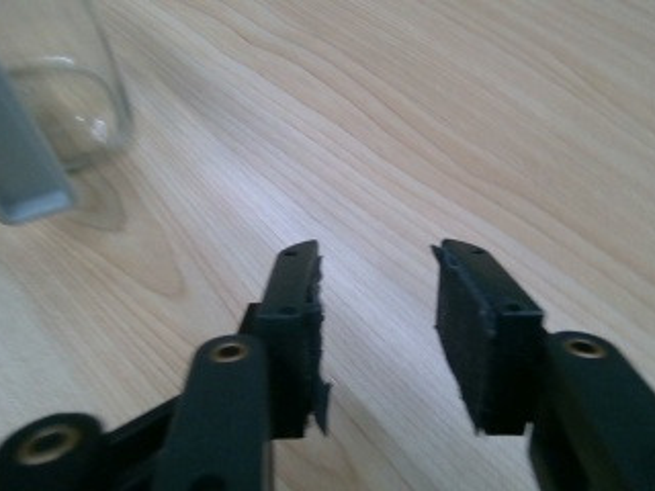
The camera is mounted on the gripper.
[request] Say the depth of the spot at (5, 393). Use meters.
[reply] 0.131 metres
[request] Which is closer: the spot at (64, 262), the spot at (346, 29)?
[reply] the spot at (64, 262)
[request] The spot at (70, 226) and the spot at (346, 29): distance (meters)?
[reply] 0.172 metres
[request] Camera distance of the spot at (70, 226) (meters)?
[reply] 0.163 metres
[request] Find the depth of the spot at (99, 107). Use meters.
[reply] 0.193 metres
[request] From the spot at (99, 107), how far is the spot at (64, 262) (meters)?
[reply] 0.076 metres
